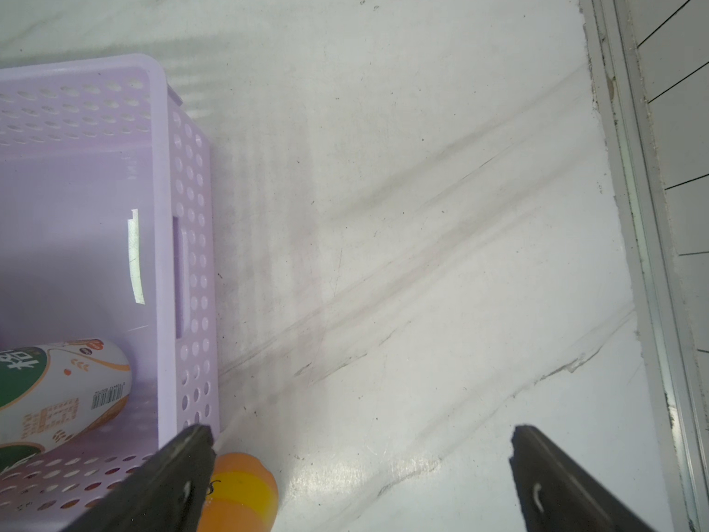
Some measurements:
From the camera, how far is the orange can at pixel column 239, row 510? Judging by eye, the orange can at pixel column 239, row 510 is 19.4 cm from the camera.
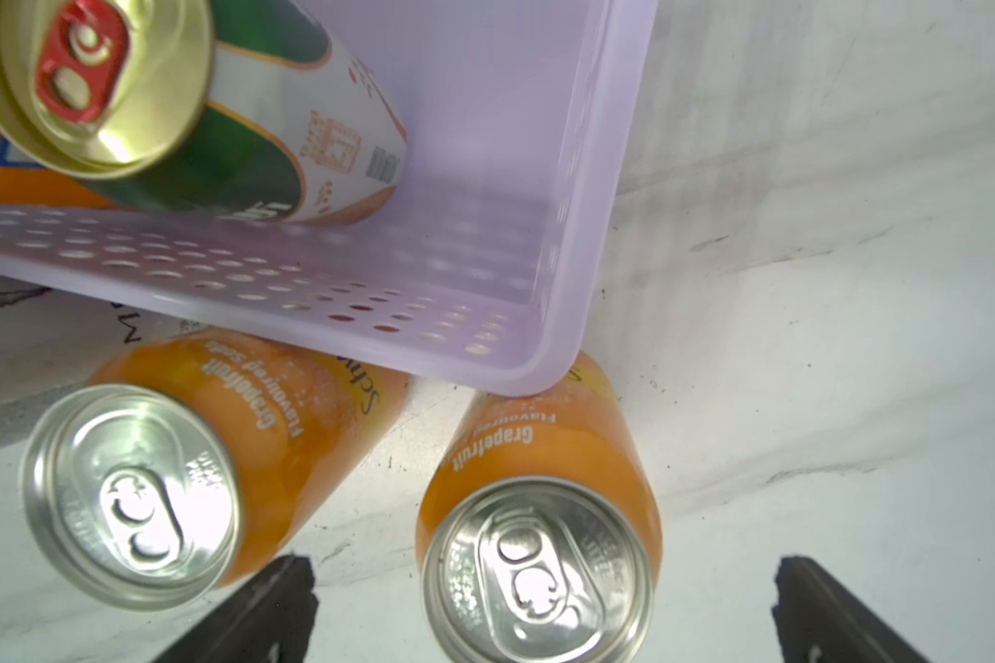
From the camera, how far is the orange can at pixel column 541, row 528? Judging by eye, the orange can at pixel column 541, row 528 is 11.0 cm from the camera.
